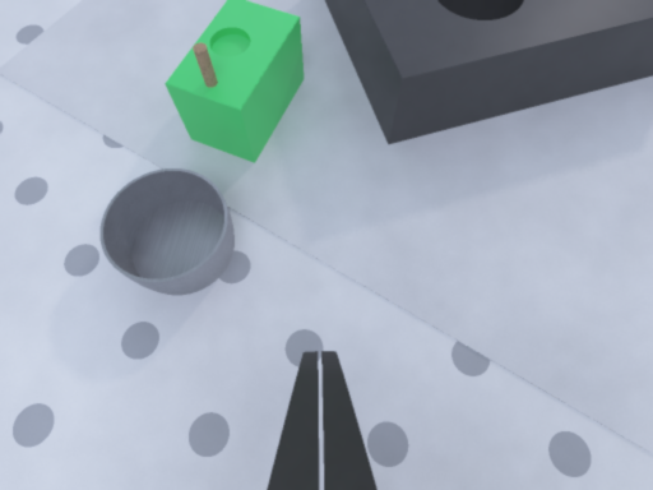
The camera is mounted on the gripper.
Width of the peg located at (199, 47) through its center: 0.6 cm
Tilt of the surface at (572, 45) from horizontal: 89 degrees
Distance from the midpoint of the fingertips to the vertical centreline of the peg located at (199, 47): 13.7 cm
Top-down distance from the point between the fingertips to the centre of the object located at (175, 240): 9.3 cm
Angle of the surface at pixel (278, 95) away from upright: 0 degrees
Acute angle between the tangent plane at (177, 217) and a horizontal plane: 0 degrees
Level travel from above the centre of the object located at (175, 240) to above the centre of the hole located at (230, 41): 9.4 cm
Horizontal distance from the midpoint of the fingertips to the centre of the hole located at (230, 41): 16.0 cm
